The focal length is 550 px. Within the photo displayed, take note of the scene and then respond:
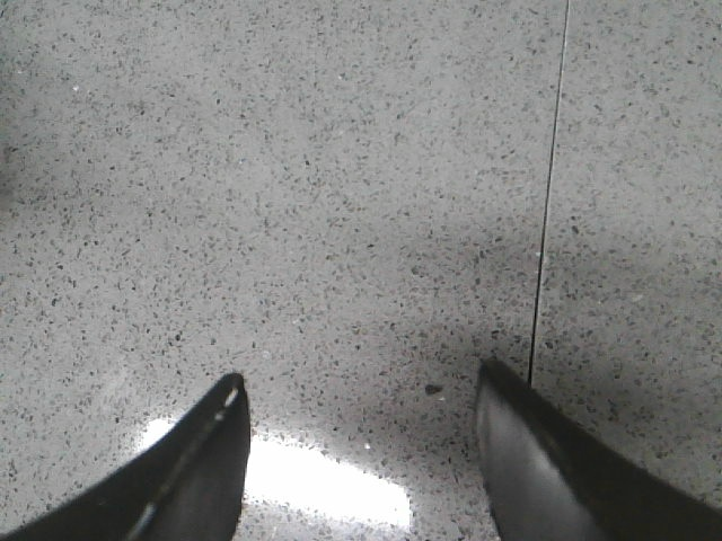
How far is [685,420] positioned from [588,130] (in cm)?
13.8

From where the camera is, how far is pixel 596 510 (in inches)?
2.55

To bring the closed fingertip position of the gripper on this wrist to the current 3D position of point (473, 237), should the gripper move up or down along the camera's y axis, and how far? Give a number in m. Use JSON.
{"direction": "up", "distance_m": 0.042}

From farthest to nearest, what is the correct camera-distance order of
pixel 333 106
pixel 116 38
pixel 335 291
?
1. pixel 116 38
2. pixel 333 106
3. pixel 335 291

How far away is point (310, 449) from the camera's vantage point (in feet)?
0.826

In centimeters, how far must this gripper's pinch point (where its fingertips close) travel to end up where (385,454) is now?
14.3

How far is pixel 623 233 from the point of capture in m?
0.258

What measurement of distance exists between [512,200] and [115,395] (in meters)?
0.212

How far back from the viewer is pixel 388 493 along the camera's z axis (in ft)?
0.801

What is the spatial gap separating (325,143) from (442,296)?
0.323ft

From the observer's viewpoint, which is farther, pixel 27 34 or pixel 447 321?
pixel 27 34

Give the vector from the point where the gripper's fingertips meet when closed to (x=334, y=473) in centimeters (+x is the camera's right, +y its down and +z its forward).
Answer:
(-1.3, 6.4, 13.2)

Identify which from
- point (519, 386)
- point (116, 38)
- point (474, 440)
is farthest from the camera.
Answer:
point (116, 38)

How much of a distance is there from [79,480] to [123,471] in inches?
8.61

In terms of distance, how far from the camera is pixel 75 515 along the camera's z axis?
0.221 ft

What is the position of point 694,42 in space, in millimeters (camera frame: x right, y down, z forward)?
(166, -106, 275)

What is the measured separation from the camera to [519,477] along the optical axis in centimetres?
9.0

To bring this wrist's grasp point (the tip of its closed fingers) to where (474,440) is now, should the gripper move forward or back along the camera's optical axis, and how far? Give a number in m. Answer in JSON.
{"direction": "forward", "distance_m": 0.128}

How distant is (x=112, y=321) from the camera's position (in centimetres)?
27.6

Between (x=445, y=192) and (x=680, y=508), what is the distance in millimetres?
216

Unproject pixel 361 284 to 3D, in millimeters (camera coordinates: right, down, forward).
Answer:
(2, 13, 266)

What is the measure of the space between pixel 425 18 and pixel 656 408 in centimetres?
21.9

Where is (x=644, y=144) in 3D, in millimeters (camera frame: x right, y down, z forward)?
(136, -54, 266)

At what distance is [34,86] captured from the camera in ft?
1.025

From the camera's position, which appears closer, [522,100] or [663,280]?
[663,280]

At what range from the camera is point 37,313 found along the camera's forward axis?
0.281 m
